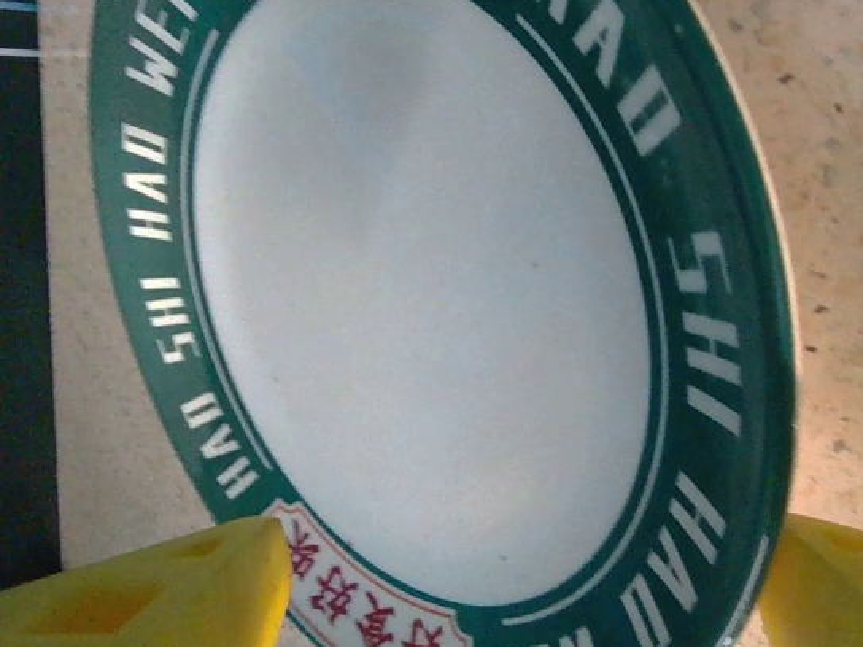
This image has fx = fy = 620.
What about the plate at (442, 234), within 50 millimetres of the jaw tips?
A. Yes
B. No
B

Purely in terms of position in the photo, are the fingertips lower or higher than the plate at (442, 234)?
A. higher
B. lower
B

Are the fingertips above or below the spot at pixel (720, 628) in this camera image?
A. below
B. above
B

